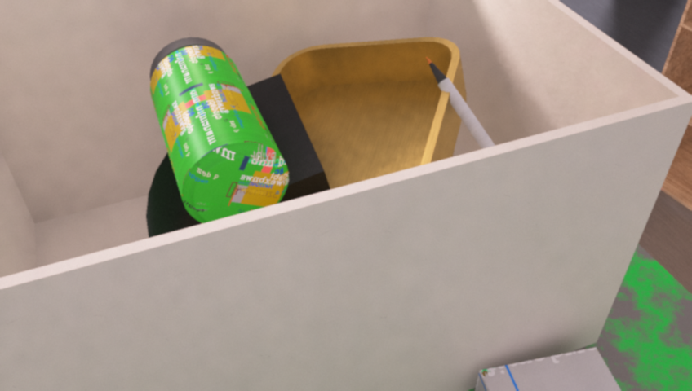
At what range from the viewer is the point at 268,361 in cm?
35.7

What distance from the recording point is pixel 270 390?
14.79 inches

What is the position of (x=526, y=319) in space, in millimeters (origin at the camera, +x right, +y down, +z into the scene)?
(120, 82, 435)

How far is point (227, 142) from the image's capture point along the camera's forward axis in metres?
0.371

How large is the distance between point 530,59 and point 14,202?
16.66 inches

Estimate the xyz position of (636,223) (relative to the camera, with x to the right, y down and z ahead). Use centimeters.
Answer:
(18.1, 1.8, 40.8)

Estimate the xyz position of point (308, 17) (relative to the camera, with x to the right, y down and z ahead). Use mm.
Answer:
(-33, -154, 566)

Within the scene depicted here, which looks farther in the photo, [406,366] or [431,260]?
[406,366]

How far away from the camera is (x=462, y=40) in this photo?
22.08 inches

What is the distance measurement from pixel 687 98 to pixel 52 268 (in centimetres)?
32.4

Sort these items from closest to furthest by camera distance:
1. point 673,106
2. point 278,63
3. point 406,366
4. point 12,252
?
point 673,106 < point 406,366 < point 12,252 < point 278,63

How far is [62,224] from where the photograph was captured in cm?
59.5

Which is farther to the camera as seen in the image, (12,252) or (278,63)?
(278,63)

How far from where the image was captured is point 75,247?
1.883ft

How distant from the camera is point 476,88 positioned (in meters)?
0.560

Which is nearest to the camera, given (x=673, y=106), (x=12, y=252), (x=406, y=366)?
(x=673, y=106)

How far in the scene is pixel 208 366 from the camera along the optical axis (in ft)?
1.115

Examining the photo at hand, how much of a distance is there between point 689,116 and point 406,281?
0.584 ft

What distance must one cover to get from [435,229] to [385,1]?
1.024 ft

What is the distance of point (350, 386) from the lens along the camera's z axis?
40.6cm

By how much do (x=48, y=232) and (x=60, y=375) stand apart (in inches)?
12.53

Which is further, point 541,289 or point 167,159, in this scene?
point 167,159

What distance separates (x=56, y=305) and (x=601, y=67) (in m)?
0.332
